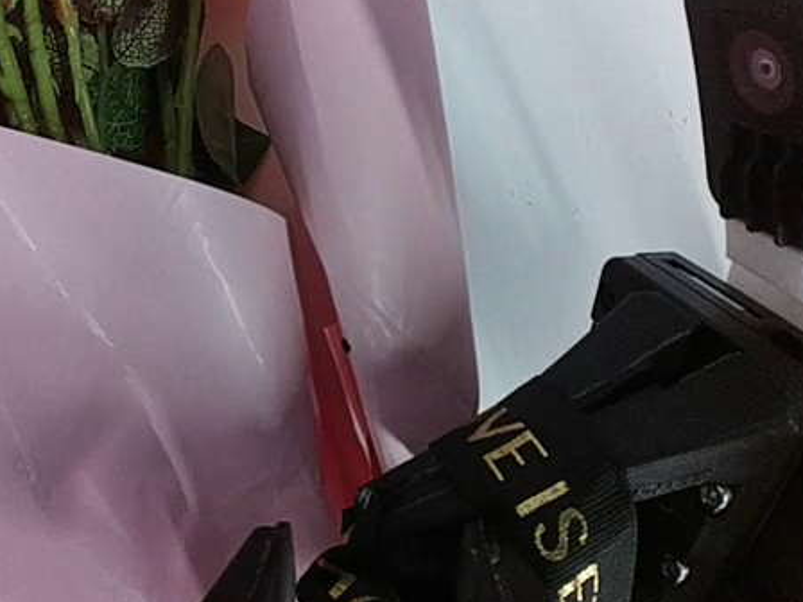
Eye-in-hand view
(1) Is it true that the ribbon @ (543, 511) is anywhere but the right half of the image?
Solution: no
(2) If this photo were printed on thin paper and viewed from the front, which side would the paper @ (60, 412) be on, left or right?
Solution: left
